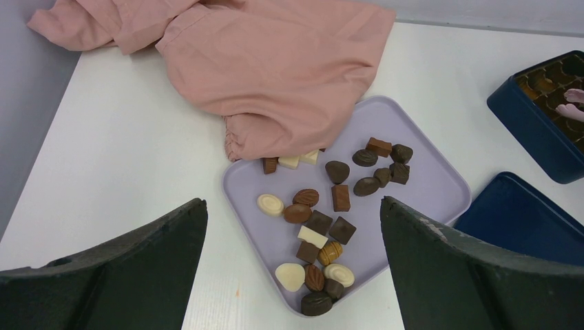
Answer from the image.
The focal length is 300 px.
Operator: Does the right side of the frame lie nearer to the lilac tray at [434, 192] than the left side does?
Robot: yes
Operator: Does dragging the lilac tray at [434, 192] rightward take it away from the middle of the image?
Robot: yes
